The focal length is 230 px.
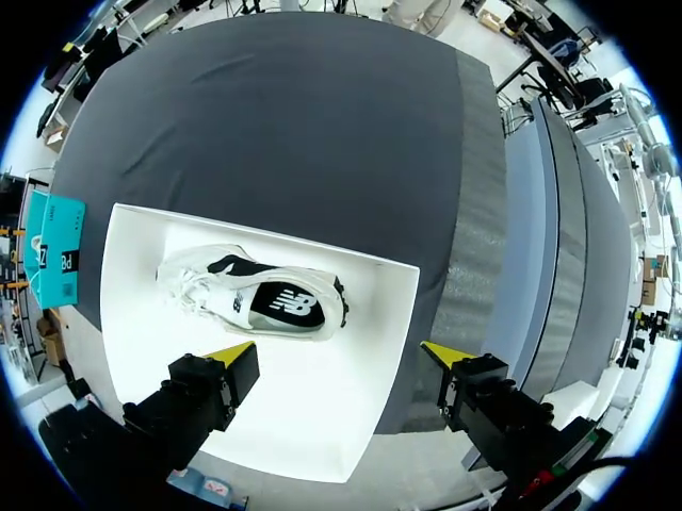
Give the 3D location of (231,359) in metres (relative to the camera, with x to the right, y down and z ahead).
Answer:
(-0.045, 0.042, 0.081)

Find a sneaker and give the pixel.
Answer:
(257, 299)

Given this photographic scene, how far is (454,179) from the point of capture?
1.136ft

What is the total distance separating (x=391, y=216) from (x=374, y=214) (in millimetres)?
27

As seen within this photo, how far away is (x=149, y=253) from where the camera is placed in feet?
0.890

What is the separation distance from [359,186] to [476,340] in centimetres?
35.3

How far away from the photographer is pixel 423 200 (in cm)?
34.1

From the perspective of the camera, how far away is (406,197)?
1.113ft

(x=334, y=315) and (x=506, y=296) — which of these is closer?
(x=334, y=315)

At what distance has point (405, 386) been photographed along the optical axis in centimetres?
34.4

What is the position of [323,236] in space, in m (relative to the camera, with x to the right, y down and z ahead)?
(-0.023, -0.036, 0.331)

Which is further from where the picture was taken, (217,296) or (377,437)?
(377,437)

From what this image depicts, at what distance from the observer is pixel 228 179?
32.0cm

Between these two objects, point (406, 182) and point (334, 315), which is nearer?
point (334, 315)

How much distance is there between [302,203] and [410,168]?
188mm

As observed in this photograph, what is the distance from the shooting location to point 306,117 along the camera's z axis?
0.328 m

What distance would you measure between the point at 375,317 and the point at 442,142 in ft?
1.098

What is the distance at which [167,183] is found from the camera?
311mm
